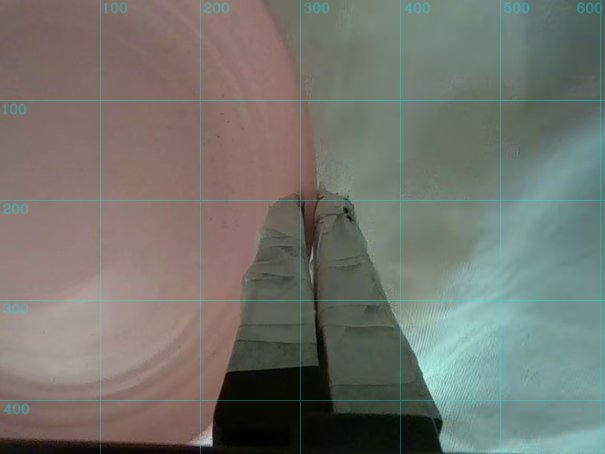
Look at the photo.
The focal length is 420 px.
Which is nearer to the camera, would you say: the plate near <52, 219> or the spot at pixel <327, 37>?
The spot at pixel <327, 37>.

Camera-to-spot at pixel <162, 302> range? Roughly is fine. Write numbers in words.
Sixteen centimetres.

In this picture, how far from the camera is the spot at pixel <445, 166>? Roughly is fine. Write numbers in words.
Thirteen centimetres.

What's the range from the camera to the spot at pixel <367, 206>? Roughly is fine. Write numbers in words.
Fourteen centimetres.

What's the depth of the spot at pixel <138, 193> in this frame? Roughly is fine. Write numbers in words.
Sixteen centimetres.

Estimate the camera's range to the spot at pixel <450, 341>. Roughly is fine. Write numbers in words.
Fifteen centimetres.

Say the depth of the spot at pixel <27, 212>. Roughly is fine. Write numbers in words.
Sixteen centimetres.

